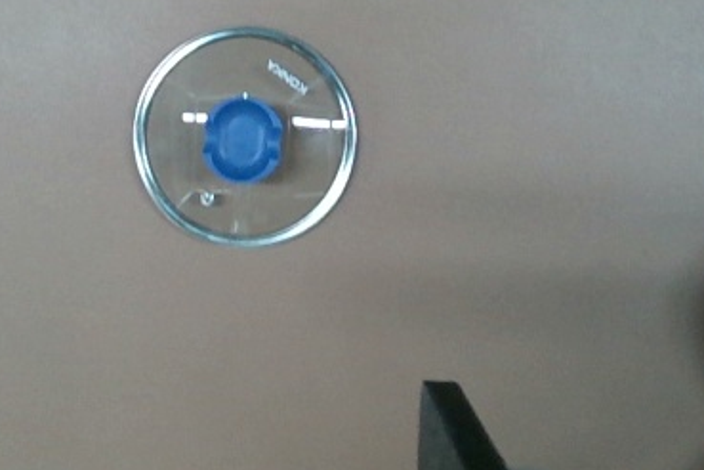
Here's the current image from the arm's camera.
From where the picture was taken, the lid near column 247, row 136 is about 52 centimetres away.
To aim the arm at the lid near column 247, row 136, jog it 1 centimetre right and 4 centimetres up.
